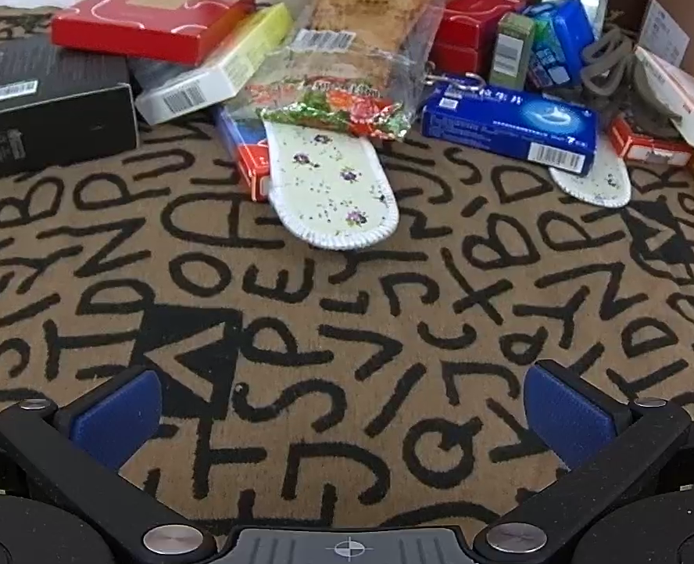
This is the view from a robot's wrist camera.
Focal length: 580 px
<question>Compare the depth of pixel (252, 368) and pixel (346, 120). Which is farther?</question>
<answer>pixel (346, 120)</answer>
